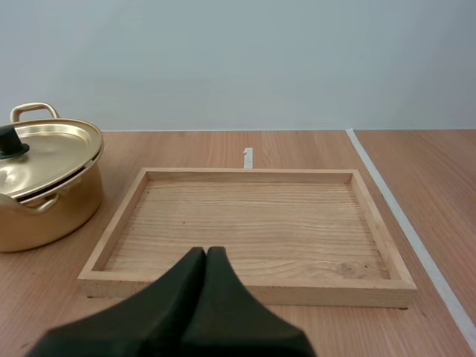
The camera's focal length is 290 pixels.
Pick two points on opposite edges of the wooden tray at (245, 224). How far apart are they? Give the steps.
Physical size ≈ 25.9 cm
Edges: (105, 231), (392, 239)
Apparent size = √((392 − 105)² + (239 − 231)²) = 287 px
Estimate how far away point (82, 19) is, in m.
0.39
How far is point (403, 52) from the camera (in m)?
0.40
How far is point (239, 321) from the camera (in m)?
0.06
